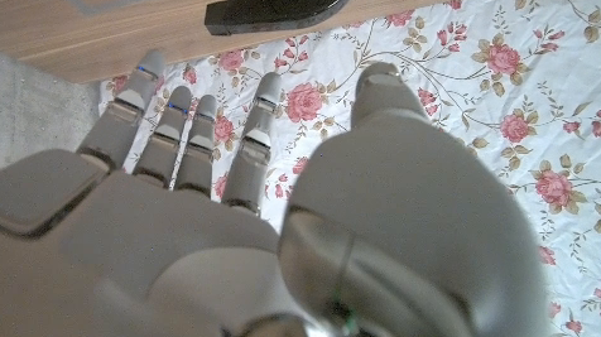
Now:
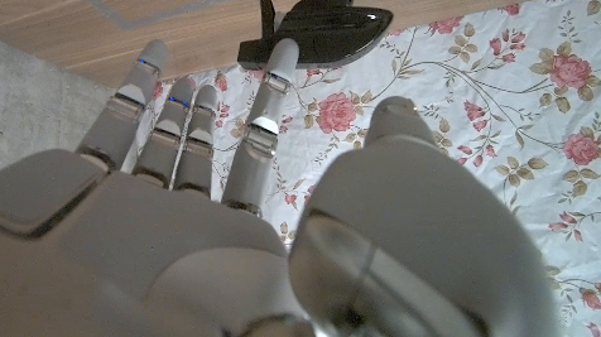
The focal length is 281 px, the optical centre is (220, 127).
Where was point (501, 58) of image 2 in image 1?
[448, 48]
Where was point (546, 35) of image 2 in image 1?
[483, 28]
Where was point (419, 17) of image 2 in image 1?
[376, 9]
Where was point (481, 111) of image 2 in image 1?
[432, 97]
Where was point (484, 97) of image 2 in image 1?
[434, 84]
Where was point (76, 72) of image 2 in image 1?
[32, 64]
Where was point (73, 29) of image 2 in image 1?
[28, 14]
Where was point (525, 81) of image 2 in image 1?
[468, 69]
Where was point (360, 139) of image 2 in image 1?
[326, 127]
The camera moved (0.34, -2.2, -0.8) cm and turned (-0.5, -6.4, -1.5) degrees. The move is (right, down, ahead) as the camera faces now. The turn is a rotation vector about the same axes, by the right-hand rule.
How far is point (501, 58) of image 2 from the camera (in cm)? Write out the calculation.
Match in image 1: (448, 48)
Lens distortion: small, but non-square pixels can throw off triangulation
Estimated depth: about 53.1 cm
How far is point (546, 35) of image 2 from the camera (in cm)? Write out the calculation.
Match in image 1: (483, 28)
Lens distortion: small, but non-square pixels can throw off triangulation
Estimated depth: about 51.3 cm
